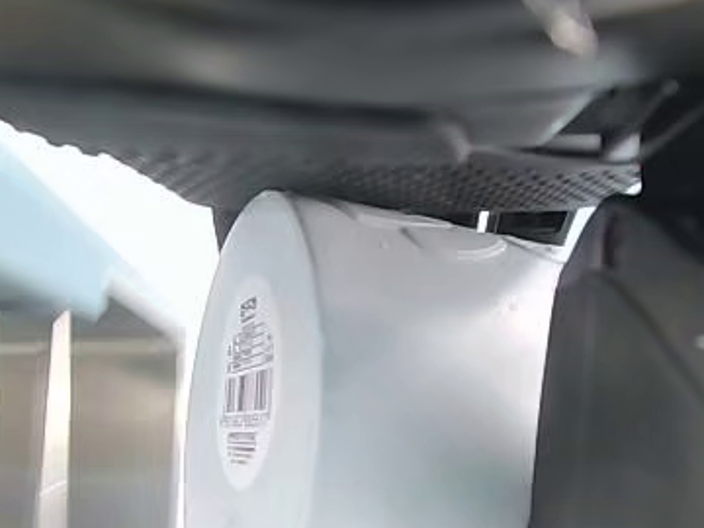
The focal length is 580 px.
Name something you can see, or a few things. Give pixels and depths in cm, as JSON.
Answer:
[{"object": "barcode sticker", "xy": [245, 378], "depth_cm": 8.1}]

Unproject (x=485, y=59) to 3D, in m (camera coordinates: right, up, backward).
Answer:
(0.012, 0.017, -0.054)

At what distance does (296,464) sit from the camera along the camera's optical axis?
0.209 feet

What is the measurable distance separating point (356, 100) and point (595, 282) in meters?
0.03

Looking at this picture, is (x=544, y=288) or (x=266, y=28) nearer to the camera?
(x=266, y=28)

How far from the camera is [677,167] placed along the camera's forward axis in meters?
0.06

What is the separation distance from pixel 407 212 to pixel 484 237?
1.2cm

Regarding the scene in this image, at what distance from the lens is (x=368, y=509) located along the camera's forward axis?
62mm

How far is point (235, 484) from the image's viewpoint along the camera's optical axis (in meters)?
0.08

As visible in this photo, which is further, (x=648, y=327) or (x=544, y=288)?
(x=544, y=288)

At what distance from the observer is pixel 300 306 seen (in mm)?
69

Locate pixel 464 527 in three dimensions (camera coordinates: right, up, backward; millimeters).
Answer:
(13, -31, -64)

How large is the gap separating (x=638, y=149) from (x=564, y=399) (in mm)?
29

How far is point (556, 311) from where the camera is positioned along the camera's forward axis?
6.3cm

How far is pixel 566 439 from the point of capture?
2.37 inches

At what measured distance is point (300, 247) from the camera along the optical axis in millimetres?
73

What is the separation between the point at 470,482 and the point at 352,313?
0.02 metres
